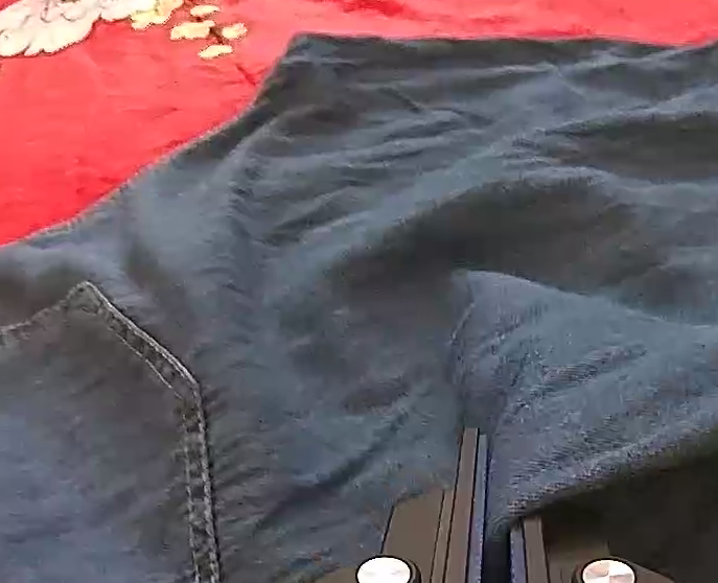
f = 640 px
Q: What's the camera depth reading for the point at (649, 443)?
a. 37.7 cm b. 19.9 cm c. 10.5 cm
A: c
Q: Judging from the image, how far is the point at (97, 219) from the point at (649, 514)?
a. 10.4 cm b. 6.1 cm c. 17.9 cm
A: c
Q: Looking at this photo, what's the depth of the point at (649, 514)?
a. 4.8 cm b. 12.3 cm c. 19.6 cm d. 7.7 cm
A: b
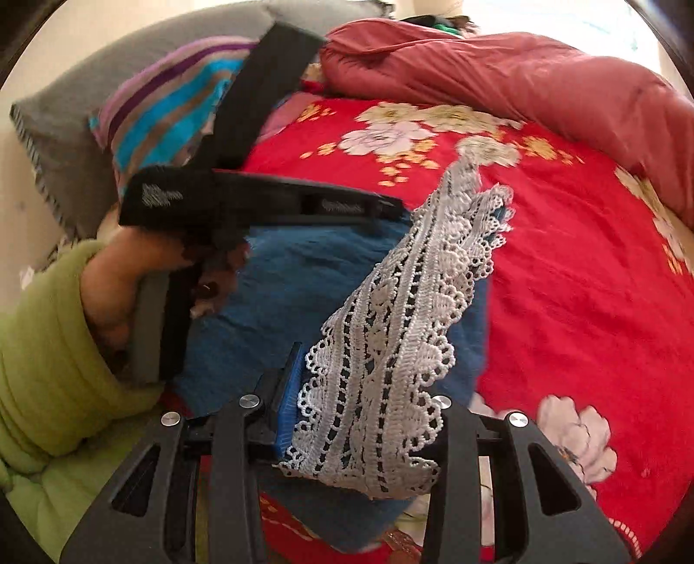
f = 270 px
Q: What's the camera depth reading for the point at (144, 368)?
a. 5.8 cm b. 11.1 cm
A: b
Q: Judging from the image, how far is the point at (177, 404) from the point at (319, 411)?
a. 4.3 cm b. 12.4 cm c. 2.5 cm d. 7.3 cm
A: b
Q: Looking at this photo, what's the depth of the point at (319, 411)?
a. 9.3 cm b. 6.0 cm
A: a
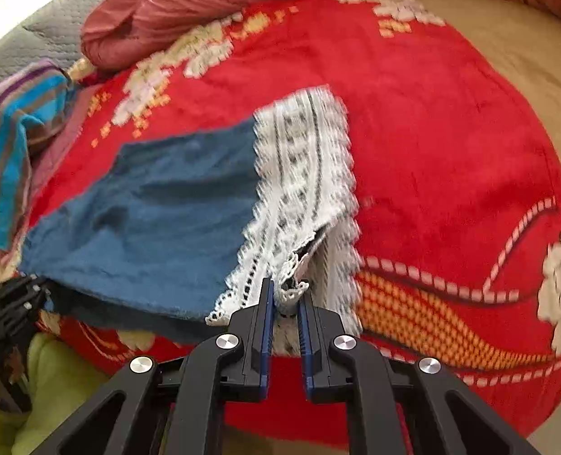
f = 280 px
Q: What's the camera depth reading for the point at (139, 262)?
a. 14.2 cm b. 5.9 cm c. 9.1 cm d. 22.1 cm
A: d
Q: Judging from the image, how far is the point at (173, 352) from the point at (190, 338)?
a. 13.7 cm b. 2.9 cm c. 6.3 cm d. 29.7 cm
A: b
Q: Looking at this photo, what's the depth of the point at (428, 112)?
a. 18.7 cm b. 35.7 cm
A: a
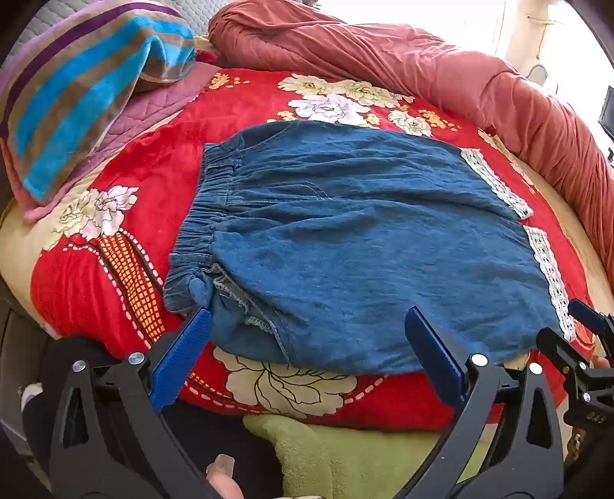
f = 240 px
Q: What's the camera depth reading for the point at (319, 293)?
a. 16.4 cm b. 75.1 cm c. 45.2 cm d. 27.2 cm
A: a
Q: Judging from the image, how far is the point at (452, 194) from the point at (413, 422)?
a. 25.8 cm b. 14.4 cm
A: a
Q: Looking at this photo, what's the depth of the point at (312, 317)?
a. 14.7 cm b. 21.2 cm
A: a
